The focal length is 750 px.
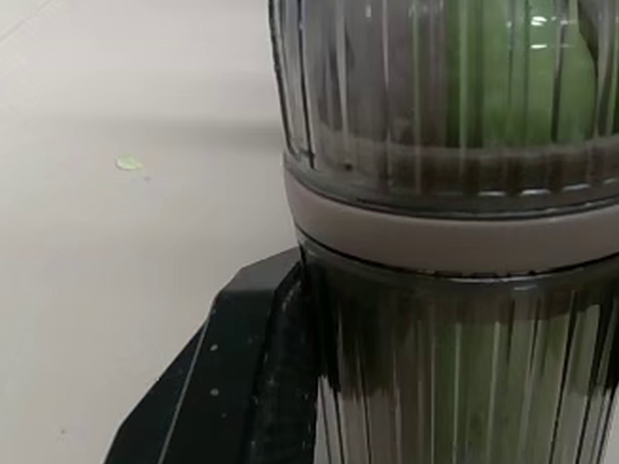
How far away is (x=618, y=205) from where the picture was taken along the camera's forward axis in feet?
0.24

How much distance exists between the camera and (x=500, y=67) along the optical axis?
0.224 ft

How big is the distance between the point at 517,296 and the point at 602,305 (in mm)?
12

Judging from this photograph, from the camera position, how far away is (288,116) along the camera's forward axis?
83mm

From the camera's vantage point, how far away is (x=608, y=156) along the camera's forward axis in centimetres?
7.1

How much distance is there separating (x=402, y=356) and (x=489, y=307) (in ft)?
0.04

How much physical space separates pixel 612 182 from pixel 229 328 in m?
0.04

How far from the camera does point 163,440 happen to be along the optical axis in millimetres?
66

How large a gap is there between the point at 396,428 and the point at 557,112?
0.141 ft

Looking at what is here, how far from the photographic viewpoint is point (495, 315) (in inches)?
2.96

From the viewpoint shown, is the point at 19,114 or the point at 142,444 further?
the point at 19,114

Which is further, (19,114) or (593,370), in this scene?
(19,114)

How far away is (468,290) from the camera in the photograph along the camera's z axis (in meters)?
0.07

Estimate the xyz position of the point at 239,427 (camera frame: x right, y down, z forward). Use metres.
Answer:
(-0.006, 0.017, 0.065)

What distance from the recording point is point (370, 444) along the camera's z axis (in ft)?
0.31

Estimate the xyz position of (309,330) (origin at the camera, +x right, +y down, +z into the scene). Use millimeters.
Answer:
(0, 12, 91)
